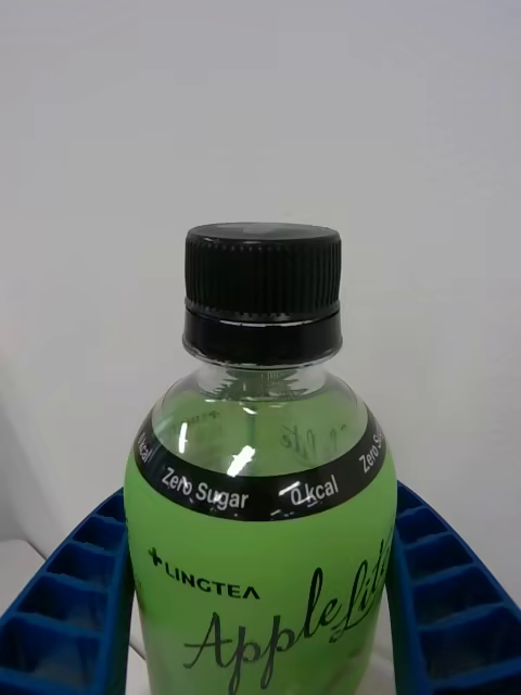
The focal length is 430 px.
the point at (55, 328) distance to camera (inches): 15.4
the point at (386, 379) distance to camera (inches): 8.4
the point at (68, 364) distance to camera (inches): 15.5
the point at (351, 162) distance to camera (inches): 7.4
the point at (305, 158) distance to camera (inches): 7.8
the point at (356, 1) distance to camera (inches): 6.7
